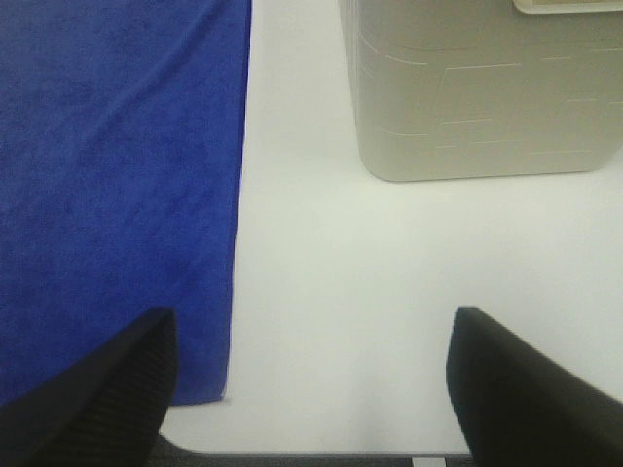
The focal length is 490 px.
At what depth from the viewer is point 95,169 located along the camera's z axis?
1.376 feet

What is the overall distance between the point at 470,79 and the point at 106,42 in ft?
1.262

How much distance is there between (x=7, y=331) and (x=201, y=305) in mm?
134

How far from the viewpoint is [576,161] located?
0.389m

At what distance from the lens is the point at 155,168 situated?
16.49 inches

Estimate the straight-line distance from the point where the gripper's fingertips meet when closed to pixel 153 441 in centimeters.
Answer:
4.1

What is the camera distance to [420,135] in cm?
35.1

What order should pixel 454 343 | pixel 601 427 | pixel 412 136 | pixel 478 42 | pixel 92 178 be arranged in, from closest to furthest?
pixel 601 427
pixel 454 343
pixel 478 42
pixel 412 136
pixel 92 178

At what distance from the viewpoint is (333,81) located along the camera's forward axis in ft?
1.548

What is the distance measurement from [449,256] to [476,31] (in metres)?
0.163

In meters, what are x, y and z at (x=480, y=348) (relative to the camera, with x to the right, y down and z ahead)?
(0.035, 0.027, 0.101)

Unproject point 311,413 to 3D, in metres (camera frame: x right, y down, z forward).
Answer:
(0.000, 0.124, 0.310)

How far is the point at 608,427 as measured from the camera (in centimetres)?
7.0

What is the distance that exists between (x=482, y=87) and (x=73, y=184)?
32.9 centimetres

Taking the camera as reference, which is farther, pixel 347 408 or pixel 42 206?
pixel 42 206

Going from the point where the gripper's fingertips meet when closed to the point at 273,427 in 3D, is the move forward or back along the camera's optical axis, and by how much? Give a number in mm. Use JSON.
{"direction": "forward", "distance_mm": 186}

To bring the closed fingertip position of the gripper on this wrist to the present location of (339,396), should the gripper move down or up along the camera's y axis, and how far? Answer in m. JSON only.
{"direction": "down", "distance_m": 0.085}

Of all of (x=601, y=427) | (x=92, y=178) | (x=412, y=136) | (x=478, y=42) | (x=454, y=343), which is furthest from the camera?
(x=92, y=178)

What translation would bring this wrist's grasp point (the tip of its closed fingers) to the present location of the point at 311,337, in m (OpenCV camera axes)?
(-0.001, 0.052, 0.216)

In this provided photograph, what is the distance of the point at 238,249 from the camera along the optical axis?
14.73 inches

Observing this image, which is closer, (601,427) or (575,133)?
(601,427)

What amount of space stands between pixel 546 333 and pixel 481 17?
0.211m

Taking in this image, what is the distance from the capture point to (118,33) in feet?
1.696

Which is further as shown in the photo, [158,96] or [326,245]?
[158,96]

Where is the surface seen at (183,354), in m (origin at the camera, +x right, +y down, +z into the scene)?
(-0.087, 0.093, 0.331)

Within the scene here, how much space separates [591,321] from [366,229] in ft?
0.550

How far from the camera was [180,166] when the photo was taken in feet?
1.377
